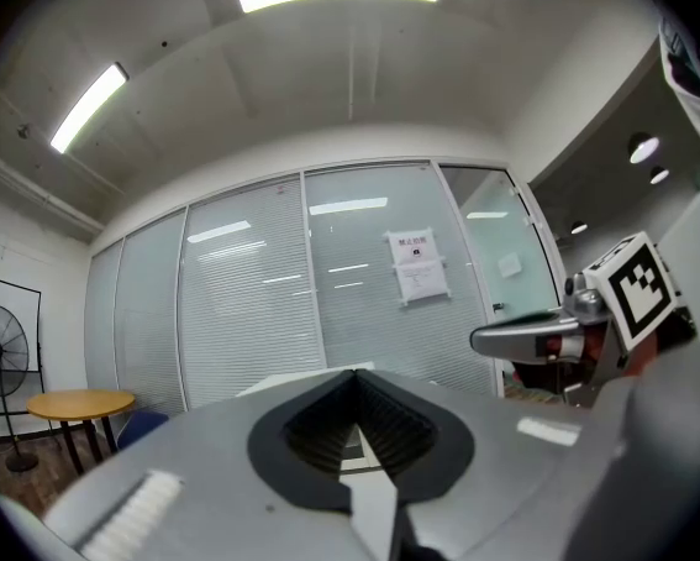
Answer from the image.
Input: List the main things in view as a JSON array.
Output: ["gripper", "glass partition", "blinds", "paper notice", "ceiling lights", "round table", "standing fan", "black and white marker", "blue chair"]
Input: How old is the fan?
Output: Can't tell from the photo.
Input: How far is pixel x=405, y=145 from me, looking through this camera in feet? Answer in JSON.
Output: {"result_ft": 4.6}
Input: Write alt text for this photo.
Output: A wide-angle view from a gripper in a room with a frosted glass partition, a round wooden table and a standing fan.
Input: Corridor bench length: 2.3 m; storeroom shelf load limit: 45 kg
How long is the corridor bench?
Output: 2.3 m
